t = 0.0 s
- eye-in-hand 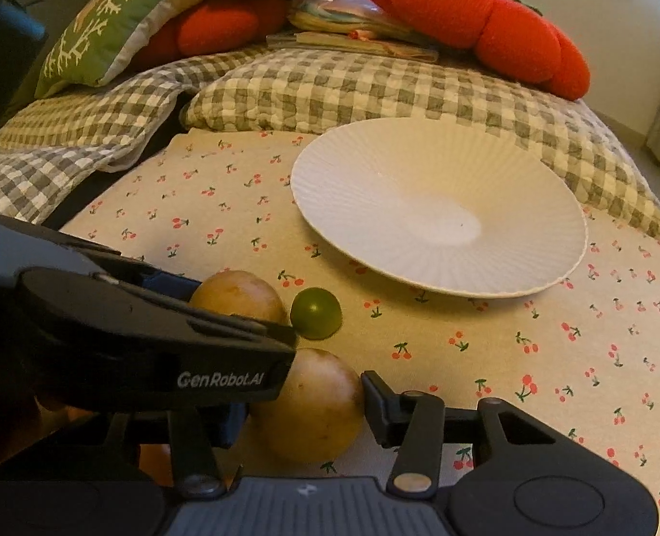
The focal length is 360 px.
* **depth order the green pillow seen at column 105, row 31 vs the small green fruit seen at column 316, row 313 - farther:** The green pillow.
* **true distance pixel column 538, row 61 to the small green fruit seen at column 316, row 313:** 420mm.
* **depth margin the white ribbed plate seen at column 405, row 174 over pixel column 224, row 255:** 41mm.
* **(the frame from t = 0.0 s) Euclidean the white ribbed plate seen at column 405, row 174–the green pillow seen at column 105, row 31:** 456mm.
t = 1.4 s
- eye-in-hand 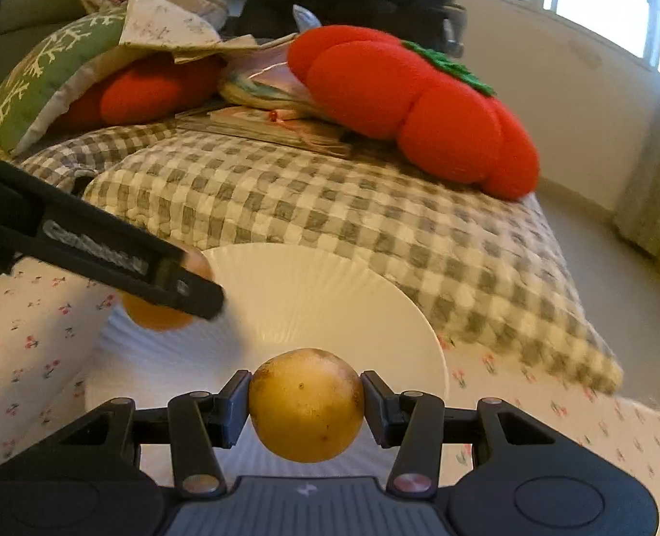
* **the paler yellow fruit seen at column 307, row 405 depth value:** 115mm.
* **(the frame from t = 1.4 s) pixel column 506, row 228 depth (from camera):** 325mm.
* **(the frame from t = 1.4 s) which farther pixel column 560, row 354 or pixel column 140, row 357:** Pixel column 560, row 354.
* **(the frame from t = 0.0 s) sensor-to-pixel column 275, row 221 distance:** 271mm.
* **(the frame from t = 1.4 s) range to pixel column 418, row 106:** 338mm.
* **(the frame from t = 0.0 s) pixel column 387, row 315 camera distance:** 208mm.
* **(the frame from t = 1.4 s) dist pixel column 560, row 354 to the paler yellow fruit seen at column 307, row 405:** 259mm.
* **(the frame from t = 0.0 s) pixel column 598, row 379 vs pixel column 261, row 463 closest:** Pixel column 261, row 463.
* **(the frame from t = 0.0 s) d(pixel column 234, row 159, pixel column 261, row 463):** 282mm.
